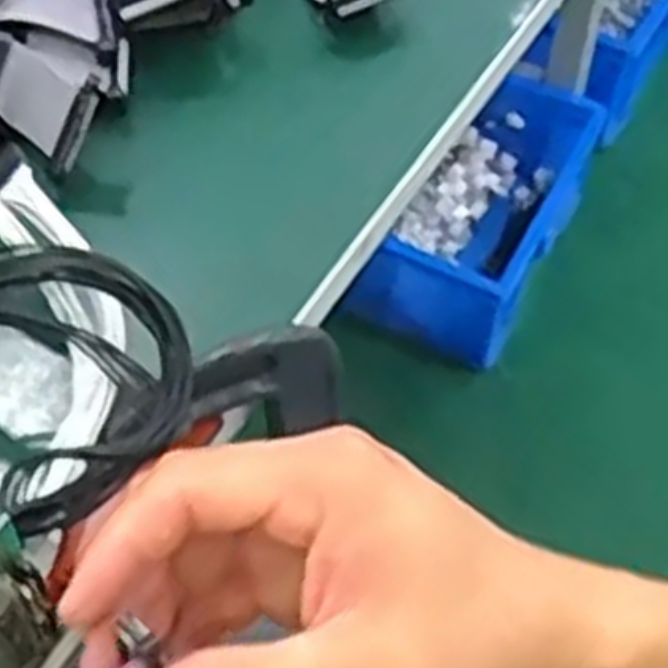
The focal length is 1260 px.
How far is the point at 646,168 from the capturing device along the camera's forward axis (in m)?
1.552

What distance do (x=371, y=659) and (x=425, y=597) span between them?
0.066 ft

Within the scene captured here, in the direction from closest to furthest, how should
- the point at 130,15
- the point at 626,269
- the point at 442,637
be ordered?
the point at 442,637 → the point at 130,15 → the point at 626,269

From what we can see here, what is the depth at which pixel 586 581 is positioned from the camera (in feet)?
1.172

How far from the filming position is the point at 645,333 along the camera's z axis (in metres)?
1.483

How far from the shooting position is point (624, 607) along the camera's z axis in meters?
0.358

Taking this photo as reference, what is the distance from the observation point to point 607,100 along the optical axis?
57.23 inches

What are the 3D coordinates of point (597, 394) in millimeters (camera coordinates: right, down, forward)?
(288, 65, 1417)

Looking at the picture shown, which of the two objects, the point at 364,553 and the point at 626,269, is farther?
the point at 626,269

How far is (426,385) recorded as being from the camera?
1387 mm

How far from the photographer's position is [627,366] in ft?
4.779

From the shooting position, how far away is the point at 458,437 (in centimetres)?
138.3

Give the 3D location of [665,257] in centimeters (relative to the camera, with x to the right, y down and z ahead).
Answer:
(39.2, -9.3, 152.0)

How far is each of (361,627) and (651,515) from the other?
1.110 metres

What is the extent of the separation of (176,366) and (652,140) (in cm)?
130.0

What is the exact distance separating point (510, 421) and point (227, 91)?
0.899 meters

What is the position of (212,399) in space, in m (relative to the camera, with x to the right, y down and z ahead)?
(-0.041, 0.022, 0.432)

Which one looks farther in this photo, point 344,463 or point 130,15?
point 130,15

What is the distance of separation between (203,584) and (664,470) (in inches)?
43.32

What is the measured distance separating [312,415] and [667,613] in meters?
0.144

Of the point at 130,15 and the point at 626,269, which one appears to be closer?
the point at 130,15

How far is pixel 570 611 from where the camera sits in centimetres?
34.6

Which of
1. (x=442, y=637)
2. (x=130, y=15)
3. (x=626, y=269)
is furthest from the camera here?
(x=626, y=269)
